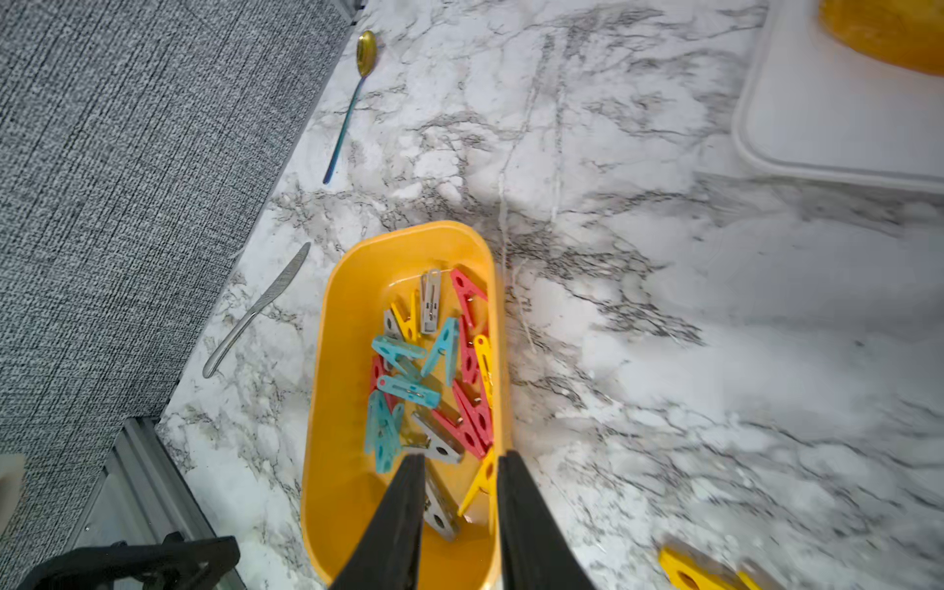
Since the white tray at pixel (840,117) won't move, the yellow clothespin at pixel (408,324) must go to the right in the image to meet it.
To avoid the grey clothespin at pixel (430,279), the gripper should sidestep right.
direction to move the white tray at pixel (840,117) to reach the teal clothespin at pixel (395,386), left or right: left
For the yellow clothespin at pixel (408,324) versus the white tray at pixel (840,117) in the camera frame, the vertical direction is down.
